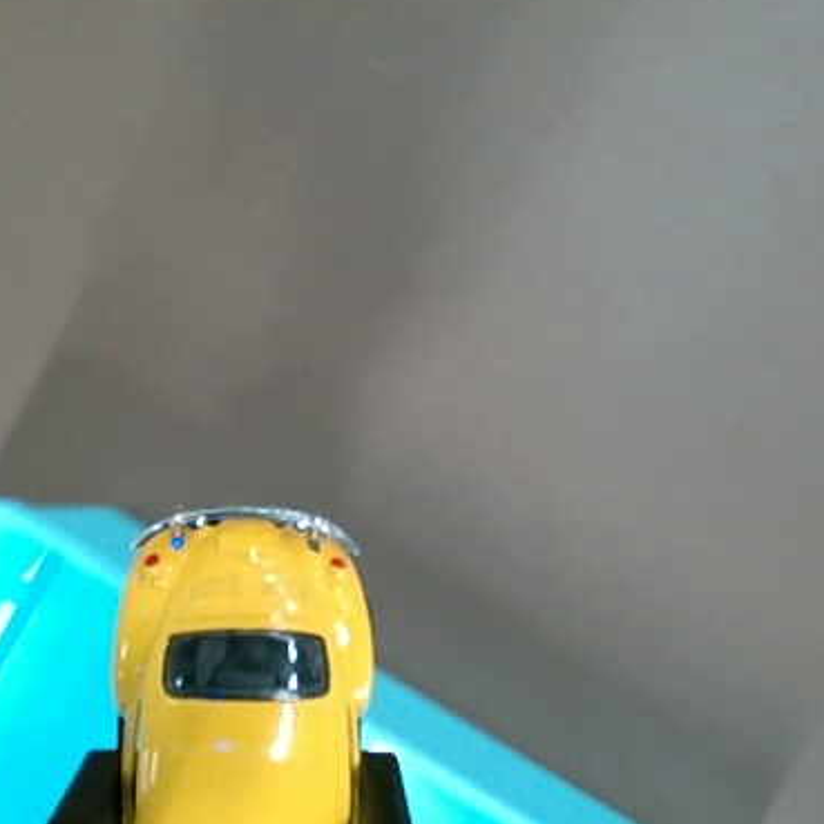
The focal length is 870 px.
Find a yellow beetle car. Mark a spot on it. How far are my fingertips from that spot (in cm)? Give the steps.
Where the fingertips would meet: at (245, 802), depth ≈ 16.4 cm
Yellow beetle car: at (244, 619), depth ≈ 14.6 cm
Ahead = object depth - fingertip depth = 14.6 - 16.4 = -1.8 cm
Right of the fingertips ≈ 0.1 cm
Down from the fingertips ≈ -3.8 cm
Distance = √(ahead² + right² + down²) = √((-1.8)² + 0.1² + (-3.8)²) = 4.2 cm
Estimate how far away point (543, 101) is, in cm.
32.3
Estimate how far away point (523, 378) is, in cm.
33.3
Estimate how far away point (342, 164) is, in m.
0.330
